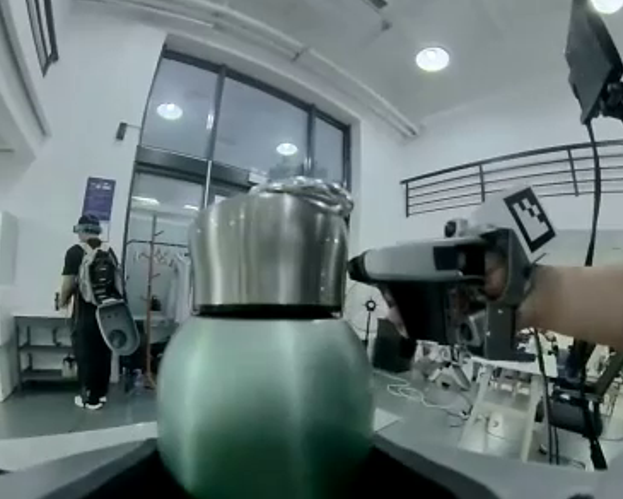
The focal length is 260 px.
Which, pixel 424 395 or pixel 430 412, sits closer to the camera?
pixel 430 412

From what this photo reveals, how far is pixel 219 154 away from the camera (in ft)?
11.28

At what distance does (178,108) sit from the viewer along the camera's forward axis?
123.26 inches

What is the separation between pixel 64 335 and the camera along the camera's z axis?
166.6 cm

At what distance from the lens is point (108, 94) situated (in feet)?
7.58

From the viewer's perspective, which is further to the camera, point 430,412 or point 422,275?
point 430,412

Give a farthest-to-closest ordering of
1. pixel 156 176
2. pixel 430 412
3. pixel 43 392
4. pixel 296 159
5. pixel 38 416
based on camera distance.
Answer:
1. pixel 296 159
2. pixel 156 176
3. pixel 430 412
4. pixel 43 392
5. pixel 38 416

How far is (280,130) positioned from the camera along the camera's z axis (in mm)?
4217

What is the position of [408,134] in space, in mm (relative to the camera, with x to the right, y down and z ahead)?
(2196, -2626, 5829)

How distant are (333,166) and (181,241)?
3.14 metres

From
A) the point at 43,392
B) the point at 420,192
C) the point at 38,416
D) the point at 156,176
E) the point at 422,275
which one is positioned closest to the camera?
the point at 422,275

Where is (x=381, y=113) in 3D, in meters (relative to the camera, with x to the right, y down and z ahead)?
(1.457, -2.790, 5.278)

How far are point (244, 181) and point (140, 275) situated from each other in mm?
1865

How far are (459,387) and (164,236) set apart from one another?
4.54 meters

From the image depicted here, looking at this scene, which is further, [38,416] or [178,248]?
[178,248]

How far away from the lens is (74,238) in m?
1.95

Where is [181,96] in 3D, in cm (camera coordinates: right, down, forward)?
(-165.5, -219.7, 318.5)

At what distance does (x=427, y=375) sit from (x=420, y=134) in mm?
4919

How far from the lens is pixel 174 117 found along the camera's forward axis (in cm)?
308.7

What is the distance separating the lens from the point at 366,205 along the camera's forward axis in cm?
489.2

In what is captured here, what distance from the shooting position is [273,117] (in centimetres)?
417.6

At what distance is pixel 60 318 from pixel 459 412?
4107mm

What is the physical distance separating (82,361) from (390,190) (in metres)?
5.64
